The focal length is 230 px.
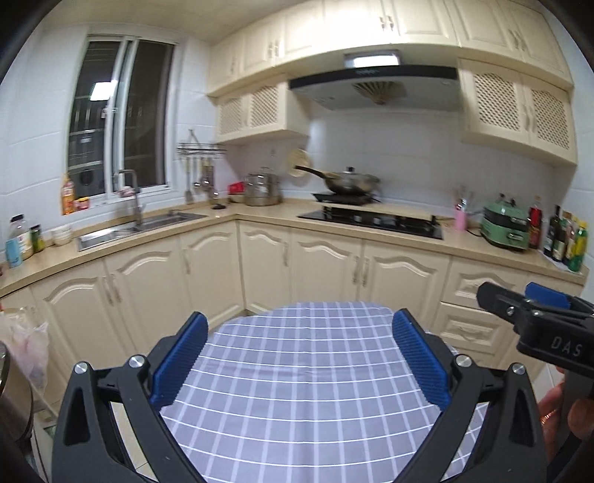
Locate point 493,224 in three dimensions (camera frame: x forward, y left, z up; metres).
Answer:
(0.766, -0.905, 0.111)

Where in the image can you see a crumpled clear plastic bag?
[26,349]

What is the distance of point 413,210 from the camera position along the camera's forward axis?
109.5 cm

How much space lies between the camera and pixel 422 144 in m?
1.168

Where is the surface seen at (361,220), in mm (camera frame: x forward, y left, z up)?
(1093, -308, 140)

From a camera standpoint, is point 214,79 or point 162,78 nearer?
point 162,78

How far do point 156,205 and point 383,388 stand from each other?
173.9cm

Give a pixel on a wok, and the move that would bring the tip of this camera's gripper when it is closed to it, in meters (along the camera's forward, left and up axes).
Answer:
(349,182), offset (1.064, -0.279, 0.395)

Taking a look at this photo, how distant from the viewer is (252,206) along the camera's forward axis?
1.642 m

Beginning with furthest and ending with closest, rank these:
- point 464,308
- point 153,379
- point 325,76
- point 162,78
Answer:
point 162,78 > point 325,76 > point 464,308 > point 153,379

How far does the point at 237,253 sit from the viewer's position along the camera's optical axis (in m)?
1.459

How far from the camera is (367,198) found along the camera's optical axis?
3.996ft

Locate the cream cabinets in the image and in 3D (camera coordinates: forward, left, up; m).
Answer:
[327, 268], at (1.137, -0.144, -0.097)

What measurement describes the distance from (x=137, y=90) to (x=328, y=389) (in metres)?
2.026

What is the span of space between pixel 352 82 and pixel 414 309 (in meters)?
1.146

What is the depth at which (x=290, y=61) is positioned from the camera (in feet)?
3.448

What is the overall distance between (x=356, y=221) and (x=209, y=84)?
165.0 centimetres

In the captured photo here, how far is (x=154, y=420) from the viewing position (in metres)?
0.041

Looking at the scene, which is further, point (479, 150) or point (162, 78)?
point (162, 78)

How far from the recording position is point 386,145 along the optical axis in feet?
4.268
